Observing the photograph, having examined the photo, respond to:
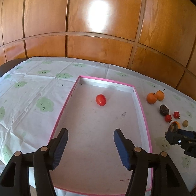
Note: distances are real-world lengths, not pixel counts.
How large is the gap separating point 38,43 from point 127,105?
2.187 feet

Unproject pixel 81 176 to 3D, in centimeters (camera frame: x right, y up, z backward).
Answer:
(-2.4, -13.2, -11.9)

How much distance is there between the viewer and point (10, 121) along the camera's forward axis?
16.4 centimetres

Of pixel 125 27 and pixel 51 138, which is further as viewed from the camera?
pixel 125 27

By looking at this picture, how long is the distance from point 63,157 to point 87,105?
0.460 feet

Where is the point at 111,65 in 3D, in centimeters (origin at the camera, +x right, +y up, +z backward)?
(7.6, 18.0, -49.7)

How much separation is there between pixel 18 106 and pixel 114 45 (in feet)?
1.66

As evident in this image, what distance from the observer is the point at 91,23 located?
0.39m

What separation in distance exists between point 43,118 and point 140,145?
0.767 ft

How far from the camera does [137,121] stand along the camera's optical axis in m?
0.23

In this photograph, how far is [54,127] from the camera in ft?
0.50

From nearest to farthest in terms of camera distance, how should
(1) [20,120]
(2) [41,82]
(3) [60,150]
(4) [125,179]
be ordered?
(3) [60,150], (4) [125,179], (1) [20,120], (2) [41,82]

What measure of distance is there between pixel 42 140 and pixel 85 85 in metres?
0.21

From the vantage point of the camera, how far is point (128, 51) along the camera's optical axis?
457mm

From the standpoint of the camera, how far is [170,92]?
1.366 ft

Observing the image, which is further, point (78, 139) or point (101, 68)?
point (101, 68)

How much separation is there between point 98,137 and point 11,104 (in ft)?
0.91

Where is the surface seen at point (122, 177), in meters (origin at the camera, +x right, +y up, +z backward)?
(0.049, -0.143, -0.124)

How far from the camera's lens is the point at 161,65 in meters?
0.45

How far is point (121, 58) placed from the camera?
491 mm

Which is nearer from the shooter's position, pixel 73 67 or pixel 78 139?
pixel 78 139

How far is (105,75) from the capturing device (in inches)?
15.38

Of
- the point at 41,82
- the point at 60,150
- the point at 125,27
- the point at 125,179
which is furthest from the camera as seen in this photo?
the point at 125,27
